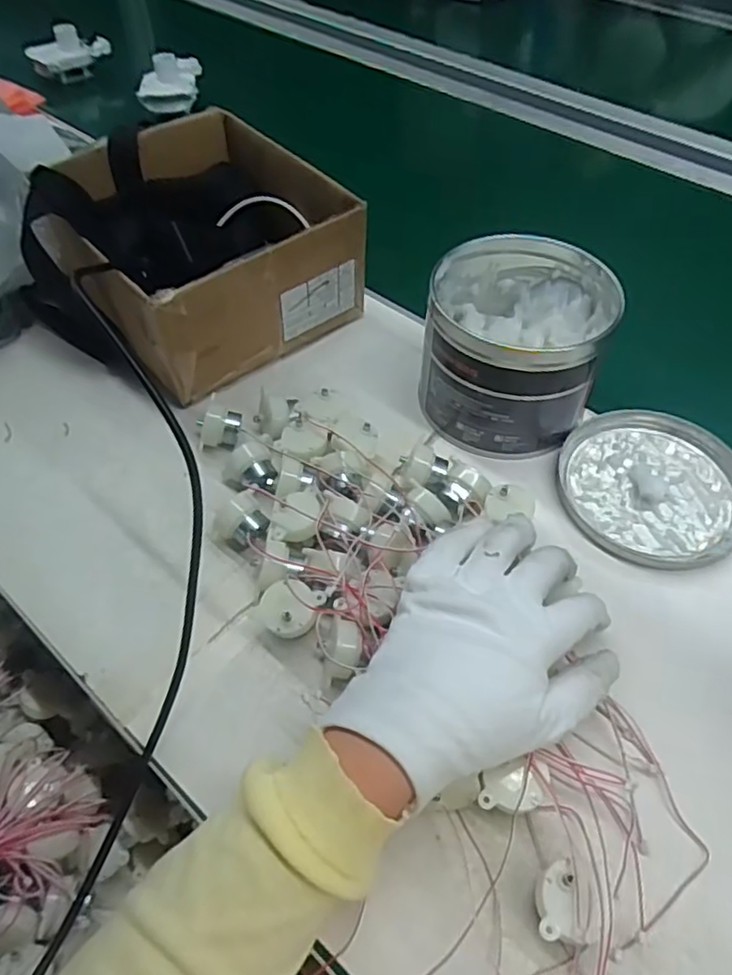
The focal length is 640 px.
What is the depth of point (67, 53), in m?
0.878
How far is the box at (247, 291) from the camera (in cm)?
53.3
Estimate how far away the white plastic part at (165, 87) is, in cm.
81.2
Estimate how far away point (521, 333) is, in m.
0.418
